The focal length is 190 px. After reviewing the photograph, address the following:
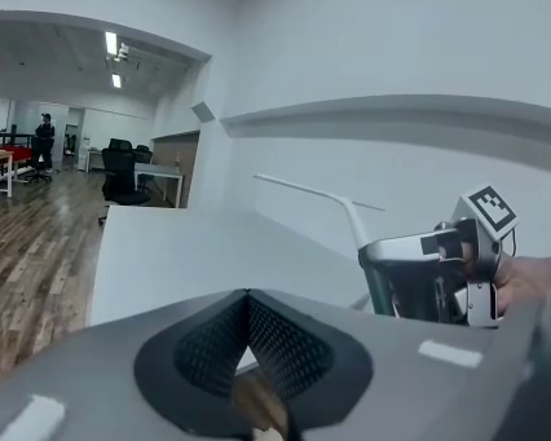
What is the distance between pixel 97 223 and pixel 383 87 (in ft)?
10.43

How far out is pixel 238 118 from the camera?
1512 mm

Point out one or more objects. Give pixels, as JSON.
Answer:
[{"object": "squeegee", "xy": [311, 193]}]

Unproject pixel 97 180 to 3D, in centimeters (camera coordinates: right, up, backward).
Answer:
(-469.5, 96.3, -386.4)

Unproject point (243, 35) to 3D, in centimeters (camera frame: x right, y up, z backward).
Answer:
(-25.7, 179.8, -139.8)

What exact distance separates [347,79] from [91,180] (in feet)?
19.36

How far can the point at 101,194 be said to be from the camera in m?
2.98

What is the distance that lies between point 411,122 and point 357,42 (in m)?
0.46

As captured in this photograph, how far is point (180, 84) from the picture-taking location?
3187mm

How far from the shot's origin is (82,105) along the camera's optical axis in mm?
3096

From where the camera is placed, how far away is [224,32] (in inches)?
55.88

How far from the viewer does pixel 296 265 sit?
0.77 m

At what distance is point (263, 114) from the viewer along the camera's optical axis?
128.8 centimetres

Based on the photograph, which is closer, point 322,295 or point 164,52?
point 322,295

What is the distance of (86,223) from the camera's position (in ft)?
6.20

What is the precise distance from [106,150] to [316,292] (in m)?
2.77

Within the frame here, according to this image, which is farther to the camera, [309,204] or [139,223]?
[309,204]

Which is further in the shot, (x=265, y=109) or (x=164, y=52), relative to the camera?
(x=164, y=52)
